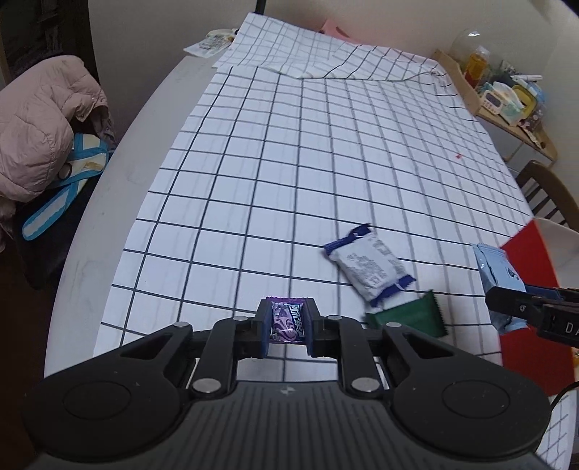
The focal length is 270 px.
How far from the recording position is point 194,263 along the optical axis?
248mm

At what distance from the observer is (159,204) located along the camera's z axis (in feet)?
0.900

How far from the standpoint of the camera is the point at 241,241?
0.881 ft

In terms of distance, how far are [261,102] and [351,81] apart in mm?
260

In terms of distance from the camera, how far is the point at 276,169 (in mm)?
329

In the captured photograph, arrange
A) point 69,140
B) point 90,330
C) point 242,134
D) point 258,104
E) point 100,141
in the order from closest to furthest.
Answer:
point 90,330 < point 242,134 < point 258,104 < point 69,140 < point 100,141

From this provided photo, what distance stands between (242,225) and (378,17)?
894 mm

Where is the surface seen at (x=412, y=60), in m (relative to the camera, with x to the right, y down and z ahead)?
(0.386, -0.556, 0.631)

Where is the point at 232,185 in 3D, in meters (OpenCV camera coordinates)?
(-0.063, -0.064, 0.304)

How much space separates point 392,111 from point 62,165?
33.48 inches

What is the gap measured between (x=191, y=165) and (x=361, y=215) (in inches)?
8.52

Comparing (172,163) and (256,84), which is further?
(256,84)

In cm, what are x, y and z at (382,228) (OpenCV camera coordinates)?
(11.4, -1.5, 31.0)

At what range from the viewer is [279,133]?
0.370 meters

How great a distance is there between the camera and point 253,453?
3.9 cm

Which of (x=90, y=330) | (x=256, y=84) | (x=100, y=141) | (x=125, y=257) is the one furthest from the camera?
(x=100, y=141)

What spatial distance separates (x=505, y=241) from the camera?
1.144 feet

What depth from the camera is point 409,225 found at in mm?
321

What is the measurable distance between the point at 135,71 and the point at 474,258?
115.9cm

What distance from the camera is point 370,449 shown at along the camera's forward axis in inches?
1.52

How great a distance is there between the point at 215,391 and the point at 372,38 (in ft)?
3.409

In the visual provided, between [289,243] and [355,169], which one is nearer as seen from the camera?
[289,243]
